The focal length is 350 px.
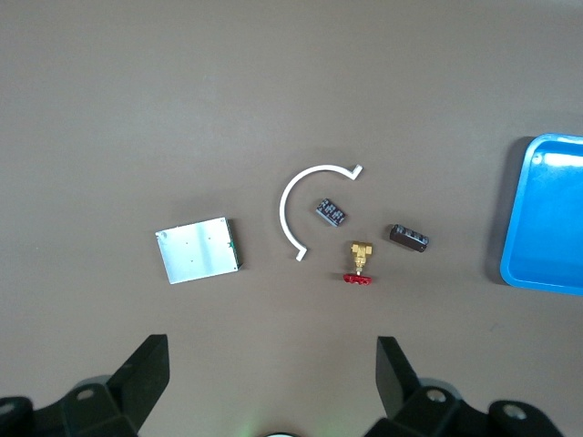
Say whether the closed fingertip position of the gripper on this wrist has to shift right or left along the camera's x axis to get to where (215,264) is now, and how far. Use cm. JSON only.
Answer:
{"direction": "left", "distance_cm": 13.0}

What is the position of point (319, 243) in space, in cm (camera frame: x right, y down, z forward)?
(4.6, 3.9, 65.0)

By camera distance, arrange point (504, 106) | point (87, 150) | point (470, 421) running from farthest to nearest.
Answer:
point (87, 150) → point (504, 106) → point (470, 421)

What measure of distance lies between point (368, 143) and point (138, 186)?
0.426 m

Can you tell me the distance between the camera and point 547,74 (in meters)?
0.585

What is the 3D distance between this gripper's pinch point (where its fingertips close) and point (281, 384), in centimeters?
59.2

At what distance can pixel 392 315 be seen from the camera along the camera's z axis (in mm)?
664

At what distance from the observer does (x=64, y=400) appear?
103 mm

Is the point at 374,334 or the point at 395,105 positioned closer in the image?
the point at 395,105

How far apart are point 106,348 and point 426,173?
704mm

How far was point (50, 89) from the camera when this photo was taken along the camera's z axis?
0.630 meters

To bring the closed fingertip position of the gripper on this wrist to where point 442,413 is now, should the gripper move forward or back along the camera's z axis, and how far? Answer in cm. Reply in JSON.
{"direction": "back", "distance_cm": 6.8}

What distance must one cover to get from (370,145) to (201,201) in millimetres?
320

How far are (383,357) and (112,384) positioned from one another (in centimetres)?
9.9

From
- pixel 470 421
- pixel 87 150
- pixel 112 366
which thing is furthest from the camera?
pixel 112 366

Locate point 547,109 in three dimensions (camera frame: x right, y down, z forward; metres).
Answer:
(0.428, -0.191, 0.593)

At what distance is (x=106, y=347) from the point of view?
27.69 inches

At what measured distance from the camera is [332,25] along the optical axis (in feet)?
1.938

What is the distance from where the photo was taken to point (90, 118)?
0.635m

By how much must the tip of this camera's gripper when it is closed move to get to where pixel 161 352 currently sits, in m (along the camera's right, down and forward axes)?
(-0.044, -0.009, -0.021)

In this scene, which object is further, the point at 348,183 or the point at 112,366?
the point at 112,366

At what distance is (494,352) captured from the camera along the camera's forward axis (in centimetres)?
66.5

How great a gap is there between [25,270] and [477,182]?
34.23 inches

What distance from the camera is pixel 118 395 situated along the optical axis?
11.2 cm

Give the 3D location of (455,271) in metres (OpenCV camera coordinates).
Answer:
(0.294, 0.091, 0.644)

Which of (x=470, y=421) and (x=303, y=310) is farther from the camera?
(x=303, y=310)

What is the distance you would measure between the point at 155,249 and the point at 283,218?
0.835ft
